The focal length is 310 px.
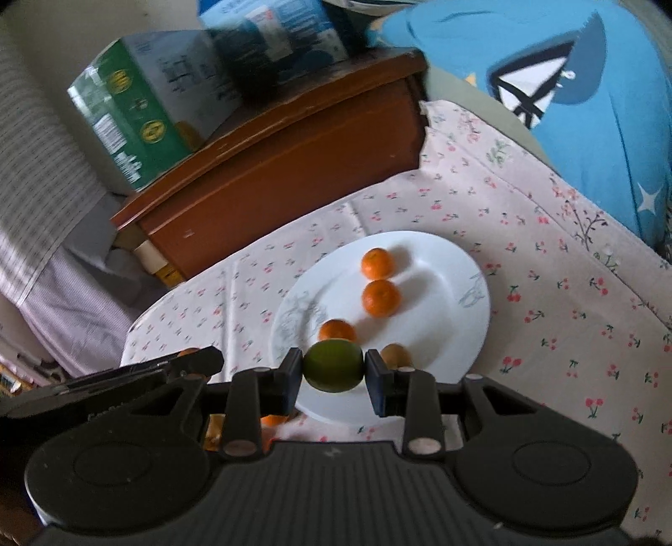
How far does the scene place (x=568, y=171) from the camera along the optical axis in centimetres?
15.9

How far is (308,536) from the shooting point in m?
0.04

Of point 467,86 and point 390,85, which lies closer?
point 467,86

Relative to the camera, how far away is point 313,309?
0.32 meters

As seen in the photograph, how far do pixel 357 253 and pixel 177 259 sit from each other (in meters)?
0.30

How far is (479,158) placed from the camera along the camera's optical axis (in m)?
0.28

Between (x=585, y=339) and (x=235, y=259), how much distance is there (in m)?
0.44

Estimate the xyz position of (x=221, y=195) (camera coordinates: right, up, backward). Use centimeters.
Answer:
(-15.0, 11.8, -39.9)

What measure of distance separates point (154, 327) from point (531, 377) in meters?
0.49

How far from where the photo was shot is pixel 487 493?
0.04 meters

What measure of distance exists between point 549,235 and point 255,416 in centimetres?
26.0

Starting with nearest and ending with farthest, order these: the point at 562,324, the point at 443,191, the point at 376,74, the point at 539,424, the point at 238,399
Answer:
the point at 539,424 → the point at 238,399 → the point at 562,324 → the point at 376,74 → the point at 443,191

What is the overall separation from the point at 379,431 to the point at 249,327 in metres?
0.20

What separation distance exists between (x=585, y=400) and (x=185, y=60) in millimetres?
621

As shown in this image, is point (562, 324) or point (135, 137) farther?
point (135, 137)

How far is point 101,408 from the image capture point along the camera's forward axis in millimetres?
89

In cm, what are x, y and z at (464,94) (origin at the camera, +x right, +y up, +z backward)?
(13.5, 19.1, -25.6)

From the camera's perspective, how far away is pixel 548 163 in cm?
18.0

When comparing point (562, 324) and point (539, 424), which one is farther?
point (562, 324)

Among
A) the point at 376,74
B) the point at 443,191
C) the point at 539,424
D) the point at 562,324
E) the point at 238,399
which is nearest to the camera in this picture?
the point at 539,424

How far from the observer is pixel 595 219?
0.504 ft

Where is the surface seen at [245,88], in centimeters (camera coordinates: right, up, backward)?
(-17.5, 38.9, -52.7)

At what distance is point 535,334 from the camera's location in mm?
200
